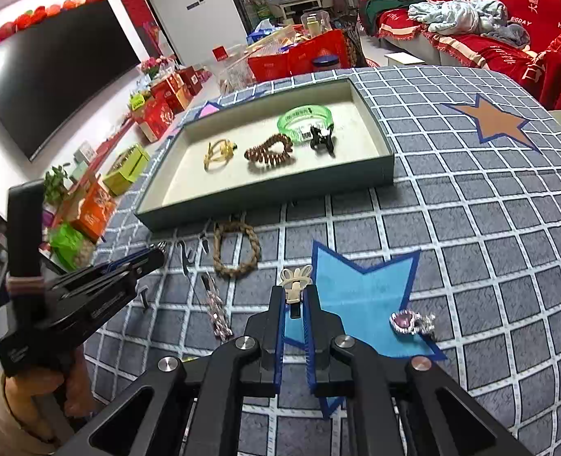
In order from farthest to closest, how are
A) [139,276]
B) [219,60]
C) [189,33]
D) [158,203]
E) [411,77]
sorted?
1. [189,33]
2. [219,60]
3. [411,77]
4. [158,203]
5. [139,276]

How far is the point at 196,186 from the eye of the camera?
31.1 centimetres

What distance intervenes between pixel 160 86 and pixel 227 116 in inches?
93.04

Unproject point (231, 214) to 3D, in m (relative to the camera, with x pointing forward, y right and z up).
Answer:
(0.259, -0.051, 0.014)

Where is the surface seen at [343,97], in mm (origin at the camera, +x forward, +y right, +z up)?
(336, 93, 198)

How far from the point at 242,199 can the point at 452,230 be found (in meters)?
0.193

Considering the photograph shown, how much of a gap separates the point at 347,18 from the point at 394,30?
127.9cm

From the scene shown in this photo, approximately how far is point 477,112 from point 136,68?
3321mm

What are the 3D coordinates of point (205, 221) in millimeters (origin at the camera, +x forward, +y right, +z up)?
(264, -81, 7)

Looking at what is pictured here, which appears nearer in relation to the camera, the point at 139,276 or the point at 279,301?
the point at 279,301

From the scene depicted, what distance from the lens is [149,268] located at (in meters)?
0.198

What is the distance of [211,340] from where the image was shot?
182 mm

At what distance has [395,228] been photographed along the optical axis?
0.192 metres

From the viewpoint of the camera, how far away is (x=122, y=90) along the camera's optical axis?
2.014 m

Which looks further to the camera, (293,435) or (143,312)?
(143,312)

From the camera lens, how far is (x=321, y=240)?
20.8 cm

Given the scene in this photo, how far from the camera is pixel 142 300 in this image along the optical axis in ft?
0.750

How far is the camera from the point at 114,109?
6.326 ft

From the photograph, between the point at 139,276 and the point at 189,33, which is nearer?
the point at 139,276

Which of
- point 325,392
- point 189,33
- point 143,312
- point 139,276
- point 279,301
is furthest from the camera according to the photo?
point 189,33

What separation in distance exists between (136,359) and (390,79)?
1.779 feet

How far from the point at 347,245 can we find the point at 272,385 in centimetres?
15.0

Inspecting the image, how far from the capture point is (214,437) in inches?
1.51
